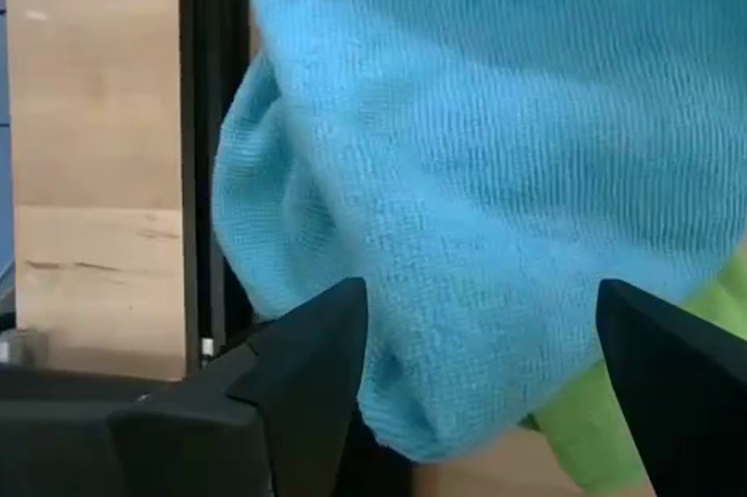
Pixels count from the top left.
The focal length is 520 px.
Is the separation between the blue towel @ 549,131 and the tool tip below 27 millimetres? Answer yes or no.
No
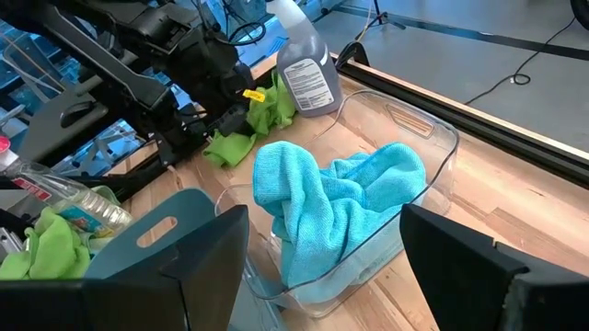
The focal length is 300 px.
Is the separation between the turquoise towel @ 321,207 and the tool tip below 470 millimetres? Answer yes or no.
Yes
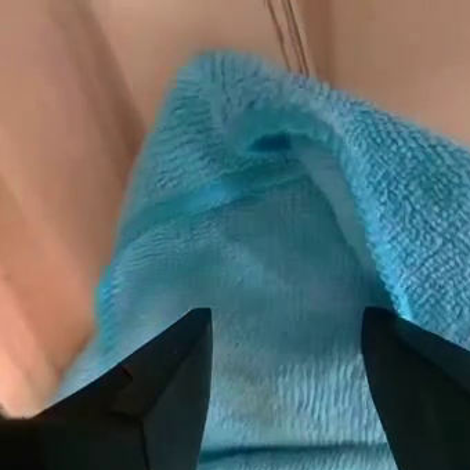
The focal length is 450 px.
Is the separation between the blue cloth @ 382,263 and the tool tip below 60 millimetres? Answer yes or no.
Yes
